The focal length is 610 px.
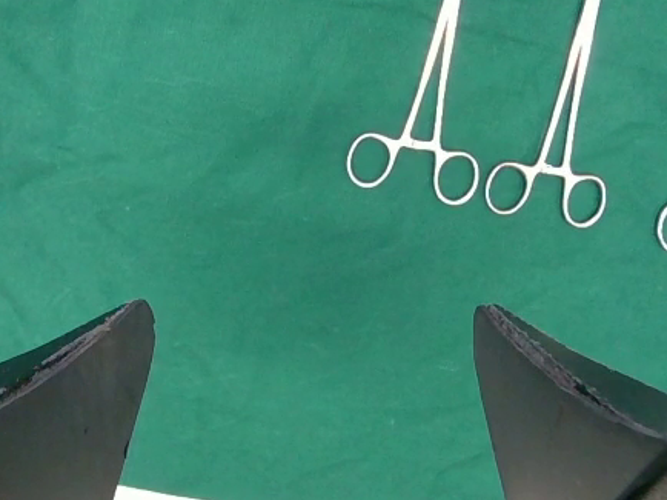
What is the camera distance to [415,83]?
0.307m

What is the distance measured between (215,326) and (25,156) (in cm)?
13.3

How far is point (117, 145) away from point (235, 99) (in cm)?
6.6

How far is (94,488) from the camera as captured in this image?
4.50 inches

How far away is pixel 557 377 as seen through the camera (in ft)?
0.314

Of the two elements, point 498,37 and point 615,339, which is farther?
point 615,339

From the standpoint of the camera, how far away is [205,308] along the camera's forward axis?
333 mm

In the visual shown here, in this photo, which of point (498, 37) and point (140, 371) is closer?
point (140, 371)

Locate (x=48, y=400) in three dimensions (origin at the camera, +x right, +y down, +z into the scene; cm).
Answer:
(-4.5, 2.4, 9.6)

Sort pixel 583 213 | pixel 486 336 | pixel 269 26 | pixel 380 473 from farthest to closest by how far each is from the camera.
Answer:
1. pixel 380 473
2. pixel 583 213
3. pixel 269 26
4. pixel 486 336

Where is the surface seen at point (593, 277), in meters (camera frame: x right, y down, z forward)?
(0.146, 0.015, 0.337)

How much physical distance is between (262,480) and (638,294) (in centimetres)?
24.4

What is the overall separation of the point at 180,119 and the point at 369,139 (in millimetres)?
97

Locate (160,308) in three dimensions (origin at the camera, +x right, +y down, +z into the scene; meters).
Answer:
(-0.095, 0.032, 0.332)

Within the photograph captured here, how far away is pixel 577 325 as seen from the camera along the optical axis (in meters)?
0.344

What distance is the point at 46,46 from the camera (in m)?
0.296

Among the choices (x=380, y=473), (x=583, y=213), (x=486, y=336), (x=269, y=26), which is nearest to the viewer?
(x=486, y=336)

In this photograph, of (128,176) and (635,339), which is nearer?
(128,176)

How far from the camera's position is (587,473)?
3.27 inches

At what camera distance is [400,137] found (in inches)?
12.35

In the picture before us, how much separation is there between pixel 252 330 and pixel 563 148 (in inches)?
7.64

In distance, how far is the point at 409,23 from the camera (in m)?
0.300

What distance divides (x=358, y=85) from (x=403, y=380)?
0.166m
